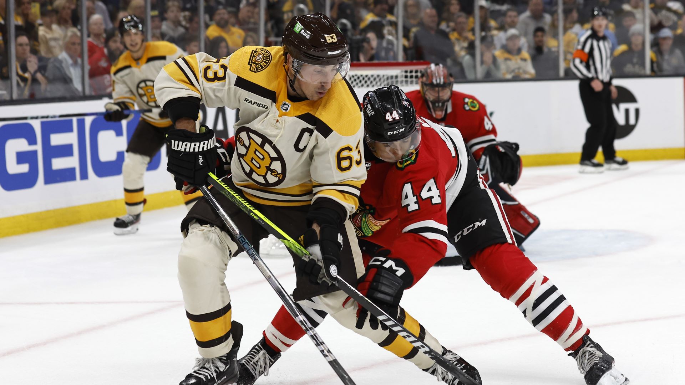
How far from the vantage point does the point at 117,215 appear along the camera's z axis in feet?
37.9

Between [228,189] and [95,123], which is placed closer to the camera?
[228,189]

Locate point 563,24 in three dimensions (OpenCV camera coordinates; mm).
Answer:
(2305, -1755, 17094)

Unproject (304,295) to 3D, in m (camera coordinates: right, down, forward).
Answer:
(-0.10, 0.27, 4.24)

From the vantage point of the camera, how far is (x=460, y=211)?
501cm

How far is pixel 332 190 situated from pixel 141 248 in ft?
17.3

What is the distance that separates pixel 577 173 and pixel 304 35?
10975mm

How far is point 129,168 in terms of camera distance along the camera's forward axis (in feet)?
33.4

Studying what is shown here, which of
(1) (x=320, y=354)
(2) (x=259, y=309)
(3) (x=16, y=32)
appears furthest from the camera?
(3) (x=16, y=32)

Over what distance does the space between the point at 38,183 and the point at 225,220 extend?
617cm

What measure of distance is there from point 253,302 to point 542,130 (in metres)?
9.77

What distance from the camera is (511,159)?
23.8ft

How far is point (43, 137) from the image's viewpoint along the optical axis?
10.2m

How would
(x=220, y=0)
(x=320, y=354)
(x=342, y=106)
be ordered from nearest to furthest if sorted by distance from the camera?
(x=342, y=106), (x=320, y=354), (x=220, y=0)

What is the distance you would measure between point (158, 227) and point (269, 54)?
20.8ft

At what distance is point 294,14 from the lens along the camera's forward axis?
48.8ft

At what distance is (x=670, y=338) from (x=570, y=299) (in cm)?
115

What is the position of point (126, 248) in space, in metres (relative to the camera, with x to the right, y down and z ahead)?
(-1.24, 0.32, 9.38)

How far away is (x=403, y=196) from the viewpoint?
4.48 meters

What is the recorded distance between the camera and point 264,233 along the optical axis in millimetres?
4637

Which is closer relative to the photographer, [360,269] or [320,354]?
[360,269]

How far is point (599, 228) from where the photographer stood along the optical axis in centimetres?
981
